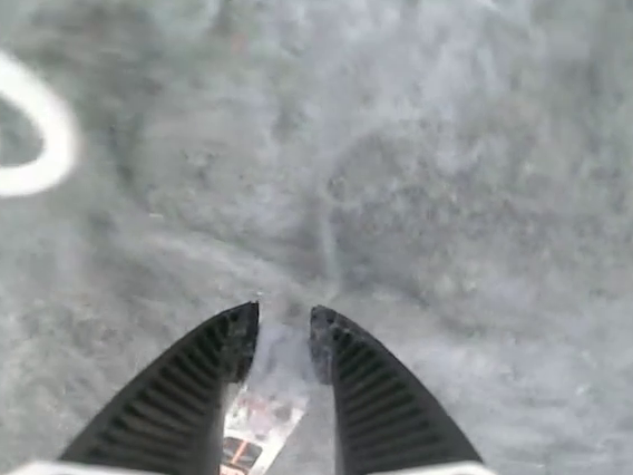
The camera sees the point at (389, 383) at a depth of 10.5 cm.
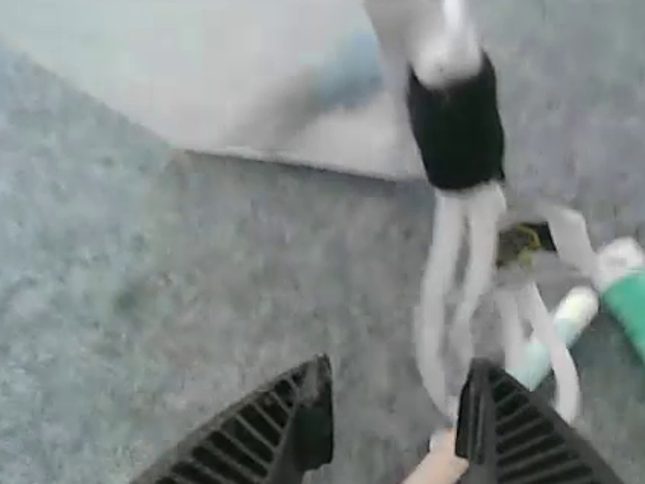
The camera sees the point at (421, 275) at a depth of 26.5 cm.
